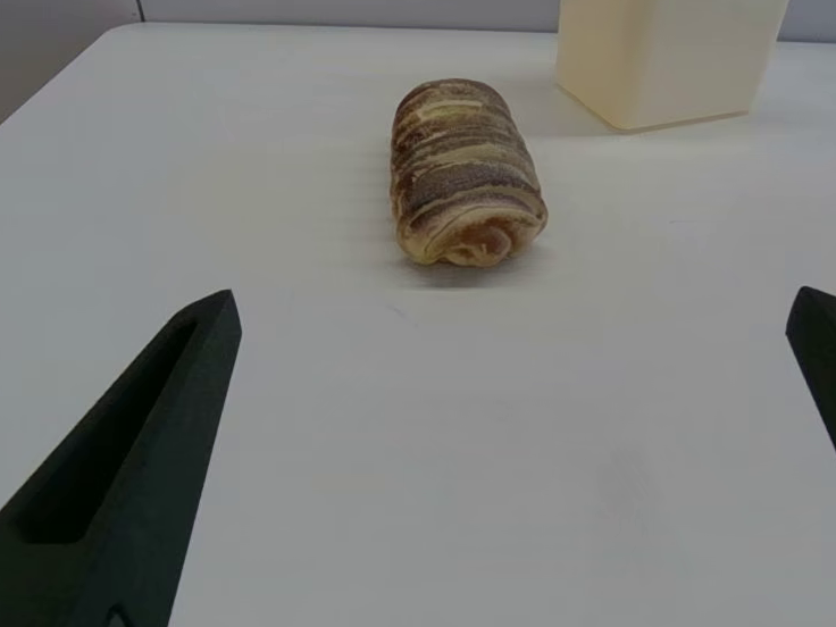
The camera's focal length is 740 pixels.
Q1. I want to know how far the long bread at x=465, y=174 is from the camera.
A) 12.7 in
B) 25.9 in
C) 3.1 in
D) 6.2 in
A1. A)

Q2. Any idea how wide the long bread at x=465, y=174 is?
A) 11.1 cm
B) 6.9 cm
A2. B)

